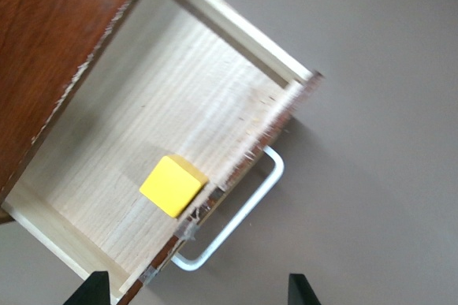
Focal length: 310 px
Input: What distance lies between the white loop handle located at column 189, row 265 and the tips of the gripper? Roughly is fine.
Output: ~18 centimetres
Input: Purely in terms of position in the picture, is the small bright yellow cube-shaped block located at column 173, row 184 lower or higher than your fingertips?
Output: higher
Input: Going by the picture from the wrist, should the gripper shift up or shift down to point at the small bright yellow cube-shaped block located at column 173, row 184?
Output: up
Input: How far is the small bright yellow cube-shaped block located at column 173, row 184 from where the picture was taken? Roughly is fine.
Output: ~32 centimetres
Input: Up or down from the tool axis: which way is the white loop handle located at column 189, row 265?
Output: down
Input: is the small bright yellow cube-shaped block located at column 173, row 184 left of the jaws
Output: yes
